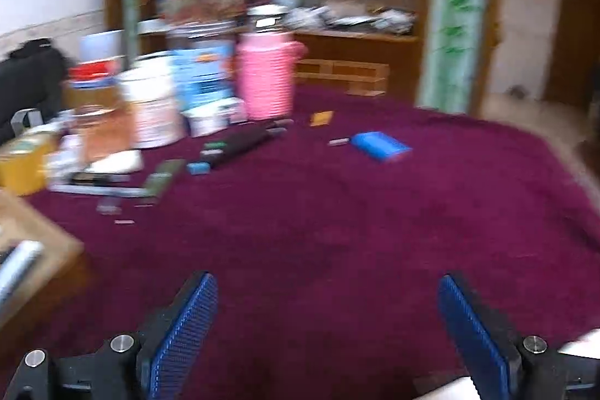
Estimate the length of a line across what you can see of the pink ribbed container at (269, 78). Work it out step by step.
Actual span ≈ 9.2 cm
Edges: (236, 76), (294, 75)
Apparent span = √((294 - 236)² + (76 - 75)²) = 58 px
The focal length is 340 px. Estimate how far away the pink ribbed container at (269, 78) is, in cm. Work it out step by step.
Depth = focal length × actual span / apparent span = 340 × 9.2 / 58 = 53.9 cm
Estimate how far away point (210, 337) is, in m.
0.20
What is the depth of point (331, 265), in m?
0.27
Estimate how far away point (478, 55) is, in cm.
115.6
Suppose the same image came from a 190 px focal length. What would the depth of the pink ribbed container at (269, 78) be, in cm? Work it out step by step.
Depth = focal length × actual span / apparent span = 190 × 9.2 / 58 = 30.1 cm
